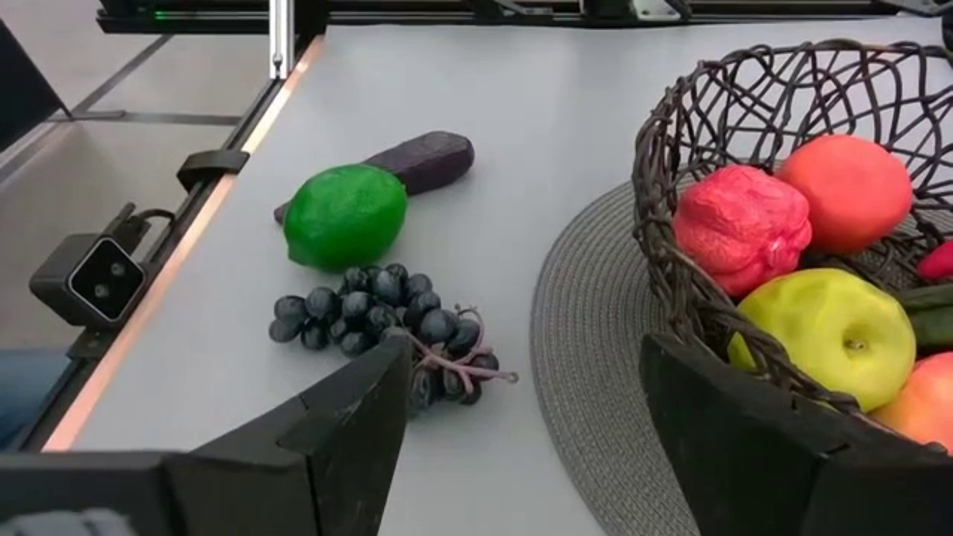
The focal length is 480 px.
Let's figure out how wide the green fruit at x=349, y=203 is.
The green fruit at x=349, y=203 is approximately 72 mm in width.
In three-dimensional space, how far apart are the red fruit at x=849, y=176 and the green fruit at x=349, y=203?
The straight-line distance between the red fruit at x=849, y=176 and the green fruit at x=349, y=203 is 306 mm.
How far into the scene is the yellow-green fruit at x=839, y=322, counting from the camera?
Measured from the camera, the yellow-green fruit at x=839, y=322 is 211 mm away.
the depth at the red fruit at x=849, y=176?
The red fruit at x=849, y=176 appears at a camera distance of 288 mm.
